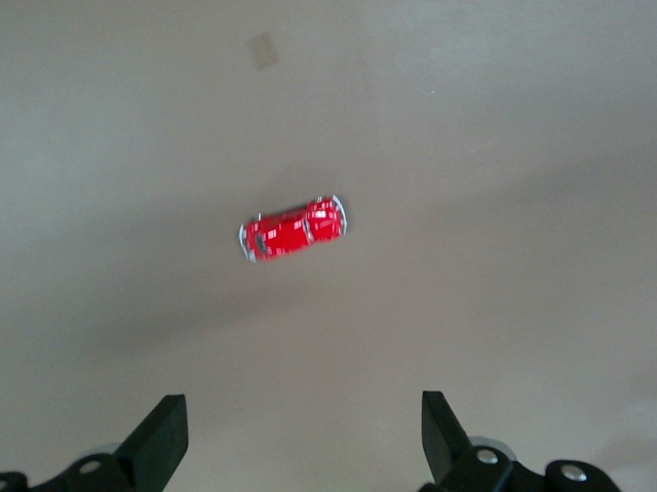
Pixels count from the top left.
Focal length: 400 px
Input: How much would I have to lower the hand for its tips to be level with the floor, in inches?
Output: 11.8
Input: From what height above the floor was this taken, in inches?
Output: 17.2
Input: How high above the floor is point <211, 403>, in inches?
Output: 0.0
